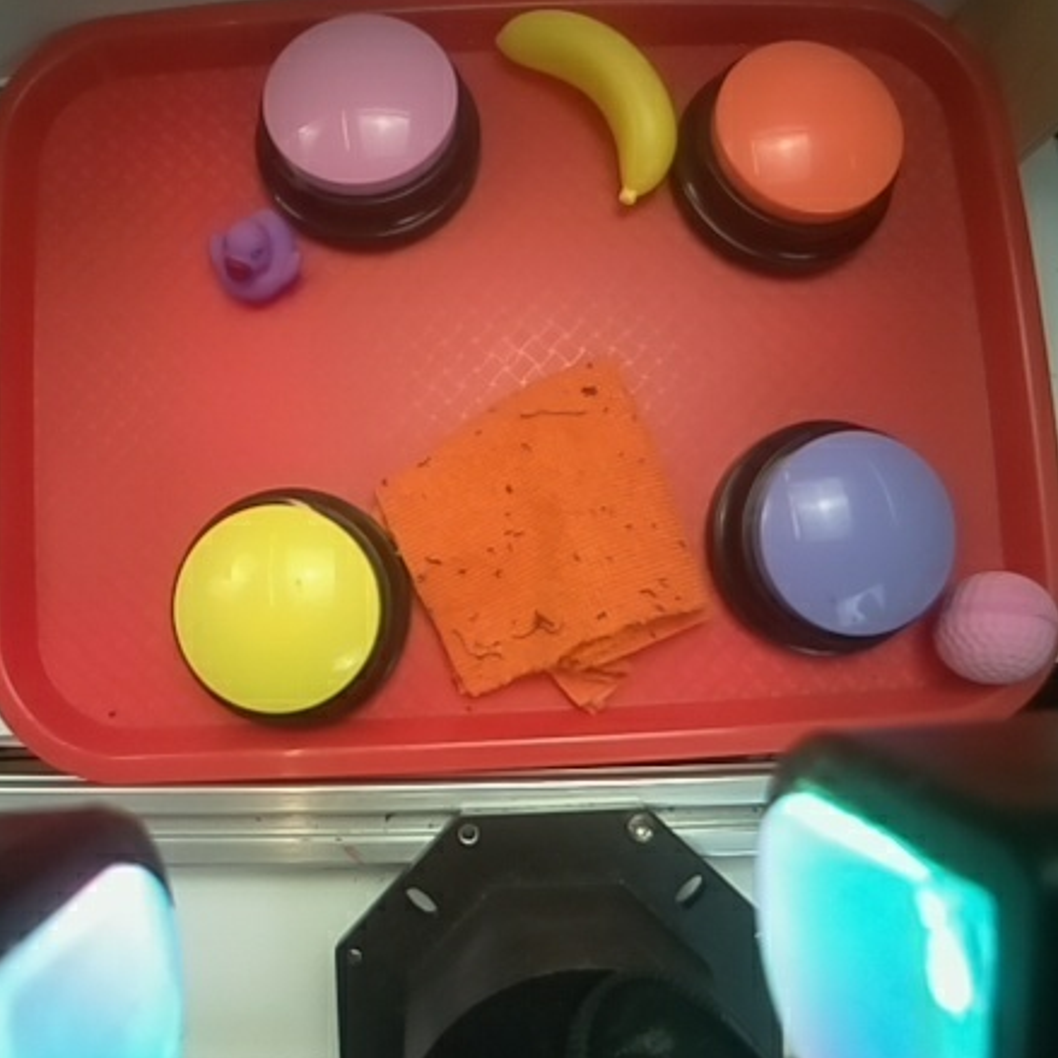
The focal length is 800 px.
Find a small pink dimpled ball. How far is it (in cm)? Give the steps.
Pixel: (1001, 627)
Edges: (997, 572), (997, 685)
Span in the image = 685 − 572 = 113 px
True span ≈ 4.0 cm
Distance from the camera = focal length × true span ÷ span in the image = 800 × 4.0 ÷ 113 = 28.3 cm
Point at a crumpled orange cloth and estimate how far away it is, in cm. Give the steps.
Pixel: (545, 529)
Edges: (484, 411), (614, 686)
Span in the image = √((614 − 484)² + (686 − 411)²) = 304 px
True span ≈ 11.3 cm
Distance from the camera = focal length × true span ÷ span in the image = 800 × 11.3 ÷ 304 = 29.7 cm
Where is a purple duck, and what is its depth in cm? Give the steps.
Pixel: (251, 256)
Edges: (218, 279), (298, 239)
Span in the image = √((298 − 218)² + (279 − 239)²) = 89 px
True span ≈ 3.4 cm
Distance from the camera = focal length × true span ÷ span in the image = 800 × 3.4 ÷ 89 = 30.6 cm
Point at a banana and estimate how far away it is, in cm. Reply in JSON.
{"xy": [606, 87], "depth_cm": 29.5}
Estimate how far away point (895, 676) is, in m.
0.298
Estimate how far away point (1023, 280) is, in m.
0.294
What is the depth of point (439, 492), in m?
0.296
